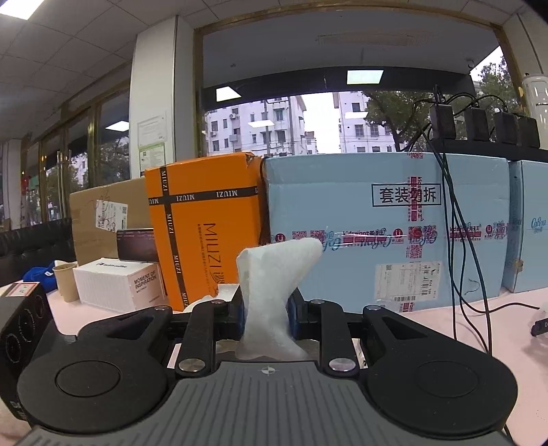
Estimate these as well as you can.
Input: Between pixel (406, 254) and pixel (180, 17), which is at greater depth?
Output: pixel (180, 17)
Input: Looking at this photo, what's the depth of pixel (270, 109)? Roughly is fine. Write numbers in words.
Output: three hundred fifty-three centimetres
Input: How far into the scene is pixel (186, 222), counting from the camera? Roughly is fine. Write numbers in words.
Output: forty-four centimetres
